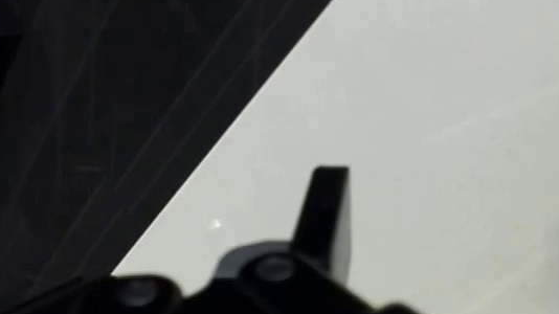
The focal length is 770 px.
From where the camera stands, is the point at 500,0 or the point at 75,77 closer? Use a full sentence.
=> Between the point at 500,0 and the point at 75,77, the one closer to the camera is the point at 500,0.
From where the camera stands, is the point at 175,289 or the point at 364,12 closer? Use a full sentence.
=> Between the point at 175,289 and the point at 364,12, the one closer to the camera is the point at 175,289.
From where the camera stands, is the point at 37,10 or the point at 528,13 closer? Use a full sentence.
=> Between the point at 37,10 and the point at 528,13, the one closer to the camera is the point at 528,13.
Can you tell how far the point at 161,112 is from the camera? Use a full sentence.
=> The point at 161,112 sits 206.4 cm from the camera.
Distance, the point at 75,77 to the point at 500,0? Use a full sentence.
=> Taking depth into account, the point at 75,77 and the point at 500,0 are 226.4 cm apart.
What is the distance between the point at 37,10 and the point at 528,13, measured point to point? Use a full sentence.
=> The Euclidean distance from the point at 37,10 to the point at 528,13 measures 240.4 cm.
